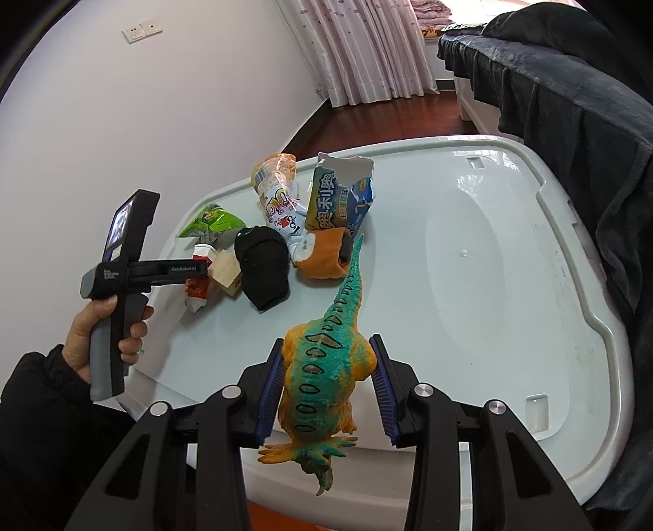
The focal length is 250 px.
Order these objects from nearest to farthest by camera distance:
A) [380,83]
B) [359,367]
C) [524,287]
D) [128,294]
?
1. [359,367]
2. [524,287]
3. [128,294]
4. [380,83]

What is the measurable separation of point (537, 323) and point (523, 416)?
0.07m

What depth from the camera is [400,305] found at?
196 mm

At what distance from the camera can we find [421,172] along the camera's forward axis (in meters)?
0.28

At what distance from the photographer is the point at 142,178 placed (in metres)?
0.55

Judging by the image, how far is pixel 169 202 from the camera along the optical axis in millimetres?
662

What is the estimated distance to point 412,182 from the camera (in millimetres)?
276

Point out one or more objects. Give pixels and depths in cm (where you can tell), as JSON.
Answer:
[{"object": "carton", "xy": [198, 282]}, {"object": "orange-and-teal toy dinosaur", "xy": [327, 355], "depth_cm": 8.5}, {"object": "green bag", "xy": [212, 221], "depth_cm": 30.5}, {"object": "dark blanket", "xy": [571, 114]}, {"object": "torn blue box", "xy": [339, 200], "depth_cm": 21.4}, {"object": "white lid", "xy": [490, 266], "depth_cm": 18.2}]

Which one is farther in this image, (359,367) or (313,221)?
(313,221)

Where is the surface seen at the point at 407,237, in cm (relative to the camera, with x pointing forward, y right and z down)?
(23.2, 7.6, -4.4)

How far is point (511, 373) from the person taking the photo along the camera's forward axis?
13.1 cm

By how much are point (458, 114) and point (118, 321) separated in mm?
1660

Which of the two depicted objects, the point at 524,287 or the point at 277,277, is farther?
the point at 277,277

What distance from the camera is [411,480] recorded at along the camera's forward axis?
11.8 cm

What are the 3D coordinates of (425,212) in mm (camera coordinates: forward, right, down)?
(242, 101, -74)

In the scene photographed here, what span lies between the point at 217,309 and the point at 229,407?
9.11 inches

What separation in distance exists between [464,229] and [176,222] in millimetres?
810

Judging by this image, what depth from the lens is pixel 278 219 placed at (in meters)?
0.28
